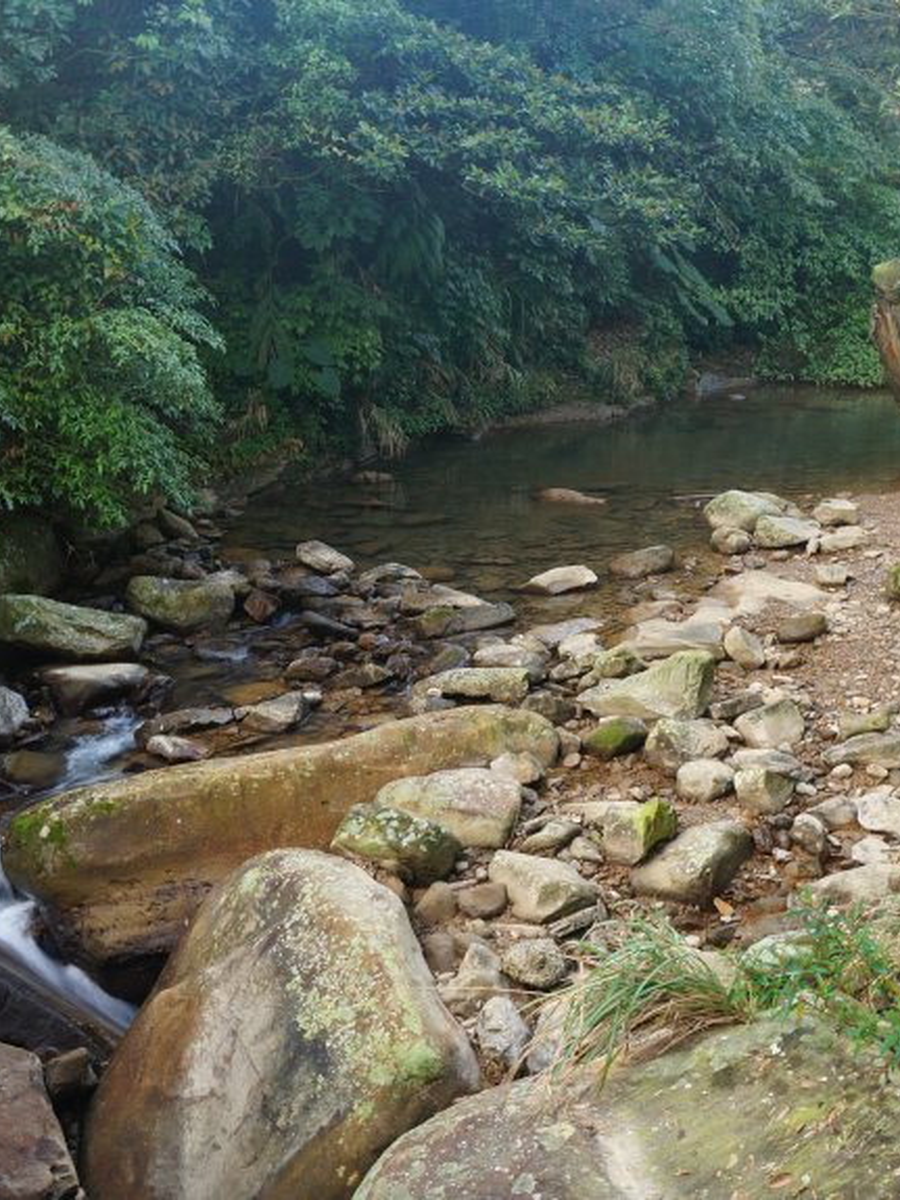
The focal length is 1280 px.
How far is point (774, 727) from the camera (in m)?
5.79
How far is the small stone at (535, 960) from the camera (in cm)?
421.9
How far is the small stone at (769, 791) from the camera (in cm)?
517.2
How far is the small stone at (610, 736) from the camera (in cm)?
585.5
